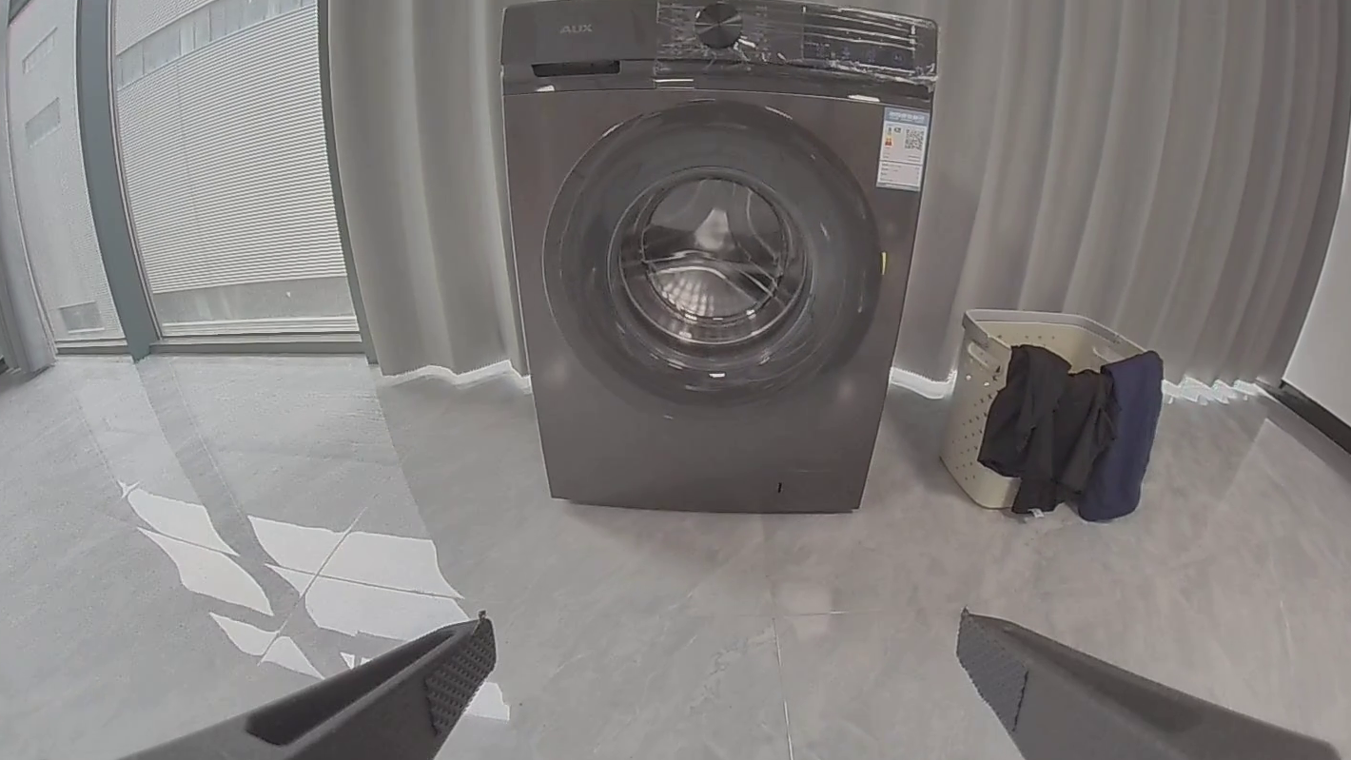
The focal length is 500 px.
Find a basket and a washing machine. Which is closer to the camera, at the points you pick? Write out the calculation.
Basket: pixel (1087, 344), depth: about 99.3 cm
Washing machine: pixel (713, 162), depth: about 64.0 cm
Depths: 64.0 < 99.3
Answer: washing machine
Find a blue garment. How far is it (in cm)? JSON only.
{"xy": [1112, 492], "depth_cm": 83.6}
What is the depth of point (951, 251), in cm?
124.6
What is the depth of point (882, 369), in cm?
77.7
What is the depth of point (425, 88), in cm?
99.6
